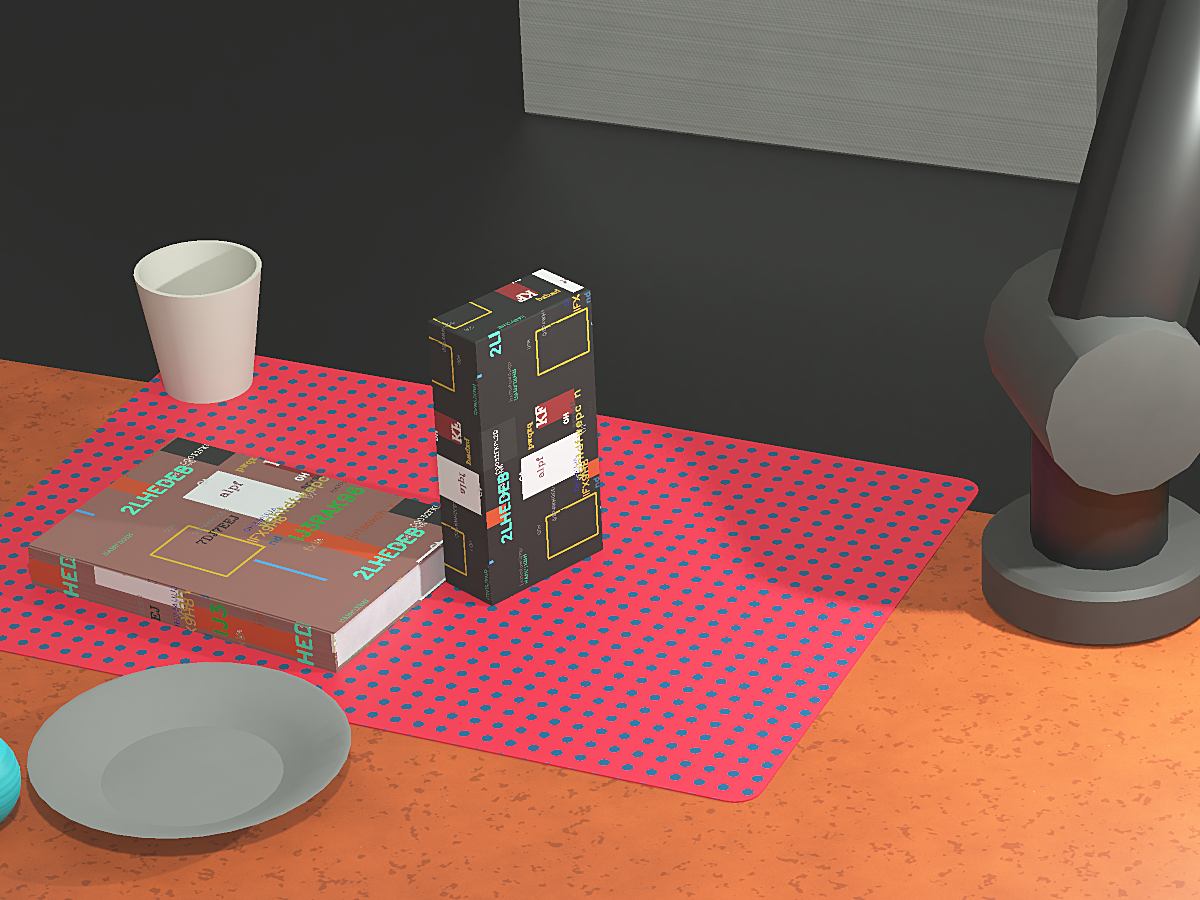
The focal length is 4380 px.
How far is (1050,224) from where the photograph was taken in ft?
15.340

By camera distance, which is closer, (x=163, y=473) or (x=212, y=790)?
(x=212, y=790)

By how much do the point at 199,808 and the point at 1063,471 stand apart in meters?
0.508

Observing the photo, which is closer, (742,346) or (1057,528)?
(1057,528)

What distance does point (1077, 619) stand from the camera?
7.924 feet

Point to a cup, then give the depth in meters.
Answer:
(202, 317), 2.679 meters

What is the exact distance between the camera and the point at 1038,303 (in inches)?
94.41

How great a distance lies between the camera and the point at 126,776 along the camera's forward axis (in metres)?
2.344

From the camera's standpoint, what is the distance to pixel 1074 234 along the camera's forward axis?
236.5cm

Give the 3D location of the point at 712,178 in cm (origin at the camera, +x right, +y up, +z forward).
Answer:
(12.4, 29.8, 481.1)

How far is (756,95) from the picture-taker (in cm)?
485.3

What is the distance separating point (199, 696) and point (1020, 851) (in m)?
0.464

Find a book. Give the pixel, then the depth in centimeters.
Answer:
[248, 553], 250.1 centimeters

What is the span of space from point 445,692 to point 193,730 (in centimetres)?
14.0

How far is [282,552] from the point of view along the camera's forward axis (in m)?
2.500

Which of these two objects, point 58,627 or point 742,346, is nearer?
point 58,627

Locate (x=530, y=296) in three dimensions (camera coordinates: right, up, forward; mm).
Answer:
(-39, 86, 2452)

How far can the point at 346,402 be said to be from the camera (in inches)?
106.76

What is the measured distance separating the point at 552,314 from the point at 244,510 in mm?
235
